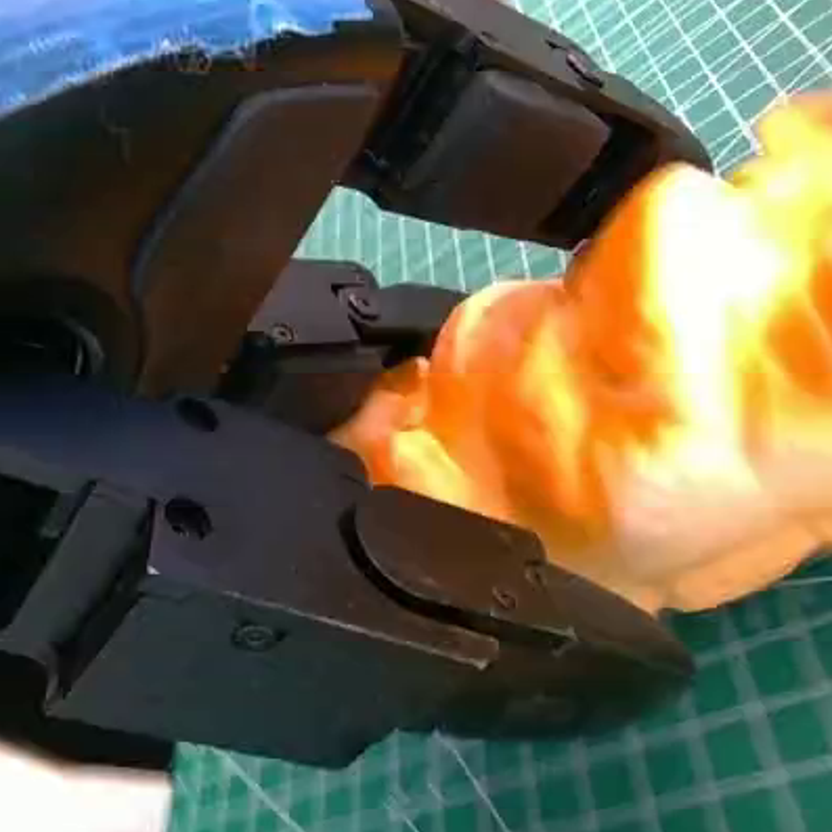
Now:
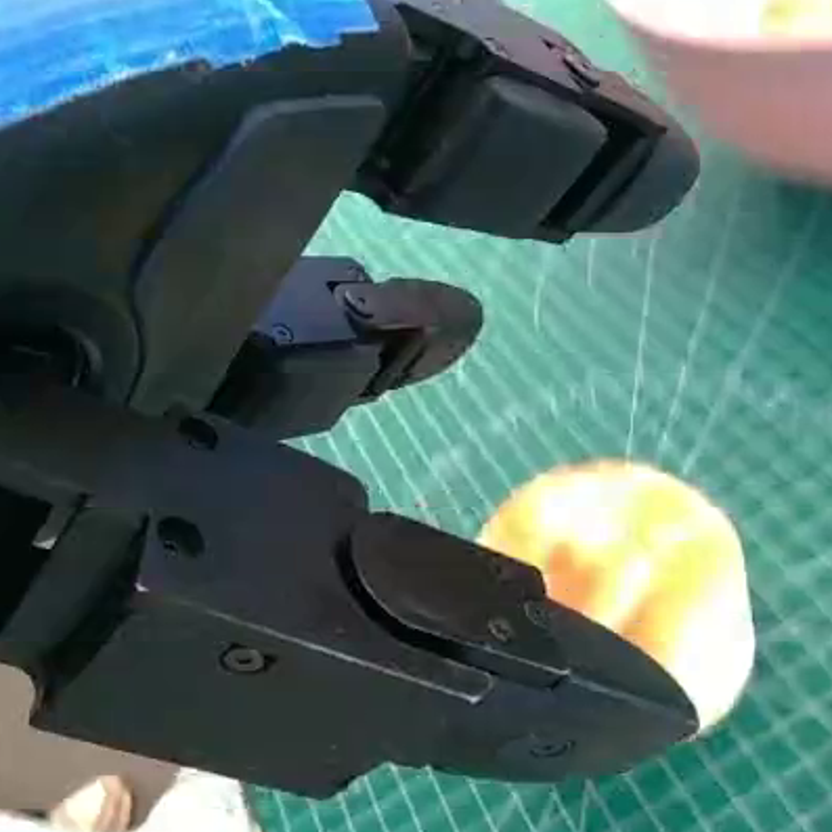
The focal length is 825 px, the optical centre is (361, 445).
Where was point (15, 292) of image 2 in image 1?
on the gripper
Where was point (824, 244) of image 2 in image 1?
out of view
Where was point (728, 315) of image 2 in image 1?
out of view
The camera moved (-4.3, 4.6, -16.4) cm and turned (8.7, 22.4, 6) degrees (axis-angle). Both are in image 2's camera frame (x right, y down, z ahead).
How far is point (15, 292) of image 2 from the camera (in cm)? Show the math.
In image 1: it moves with the camera, so can't triangulate
Depth ≈ 6.1 cm
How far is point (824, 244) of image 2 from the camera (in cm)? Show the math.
In image 1: out of view, so can't triangulate
Depth ≈ 27.8 cm
